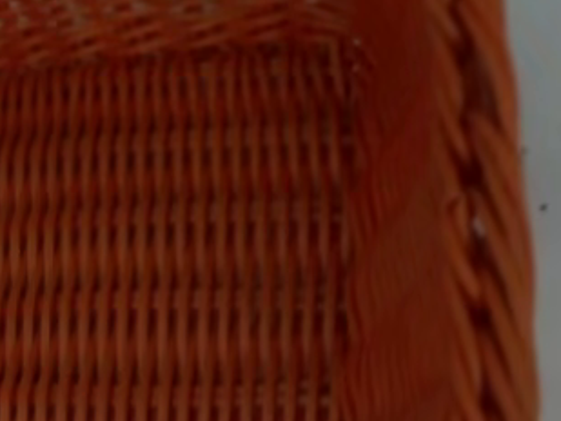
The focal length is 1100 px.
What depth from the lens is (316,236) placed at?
289 mm

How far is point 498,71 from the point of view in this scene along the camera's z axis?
197 mm

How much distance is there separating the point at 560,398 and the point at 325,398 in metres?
0.054

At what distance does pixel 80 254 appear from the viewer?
30.3 centimetres

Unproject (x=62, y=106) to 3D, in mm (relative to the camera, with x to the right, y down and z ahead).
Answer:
(-65, -31, 324)

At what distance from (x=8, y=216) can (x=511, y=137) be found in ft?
0.564

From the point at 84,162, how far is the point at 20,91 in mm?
36

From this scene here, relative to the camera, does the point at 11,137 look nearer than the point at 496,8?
No

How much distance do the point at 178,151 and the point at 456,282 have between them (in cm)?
13.7

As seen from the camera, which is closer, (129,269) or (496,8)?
(496,8)

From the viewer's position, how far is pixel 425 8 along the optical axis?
0.217m

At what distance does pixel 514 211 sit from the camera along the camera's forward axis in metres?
0.188

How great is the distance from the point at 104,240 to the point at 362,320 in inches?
3.19

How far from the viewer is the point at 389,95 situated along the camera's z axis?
0.267 meters

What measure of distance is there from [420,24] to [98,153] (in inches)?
4.83

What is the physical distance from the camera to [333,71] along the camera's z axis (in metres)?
0.299

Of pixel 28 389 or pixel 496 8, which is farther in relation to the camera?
pixel 28 389

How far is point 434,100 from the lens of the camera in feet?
0.675

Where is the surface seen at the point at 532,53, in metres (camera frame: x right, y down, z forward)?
(0.066, -0.042, 0.296)

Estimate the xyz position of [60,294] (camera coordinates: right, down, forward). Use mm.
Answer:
(-61, 24, 303)

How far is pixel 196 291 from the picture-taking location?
0.294 m
